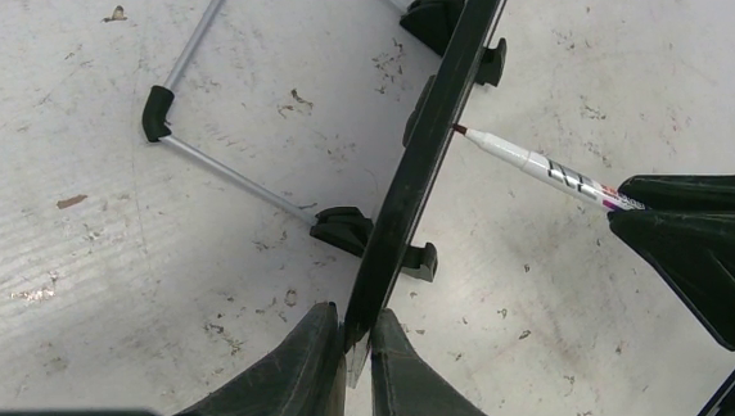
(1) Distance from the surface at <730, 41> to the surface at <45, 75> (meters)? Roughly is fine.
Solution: Roughly 0.59 m
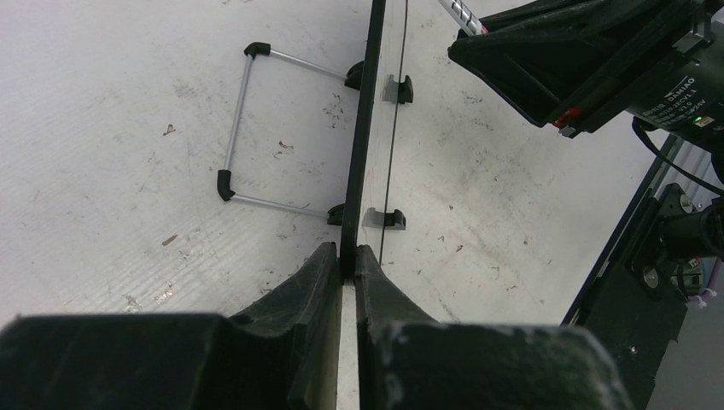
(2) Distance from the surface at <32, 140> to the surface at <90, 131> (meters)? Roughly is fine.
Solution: Roughly 0.04 m
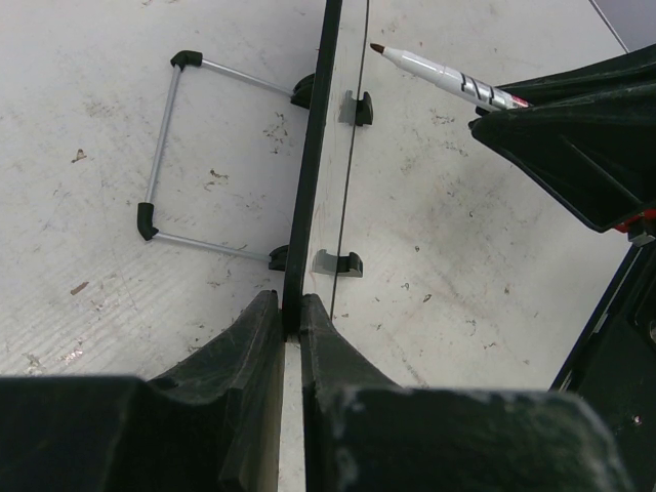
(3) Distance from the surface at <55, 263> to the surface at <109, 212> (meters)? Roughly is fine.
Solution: Roughly 0.05 m
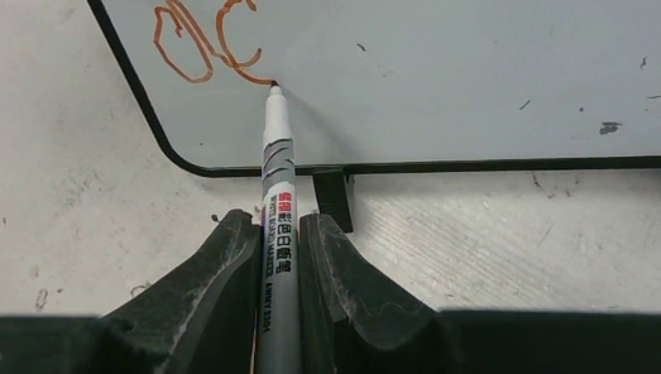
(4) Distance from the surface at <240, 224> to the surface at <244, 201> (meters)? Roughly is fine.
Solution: Roughly 0.14 m
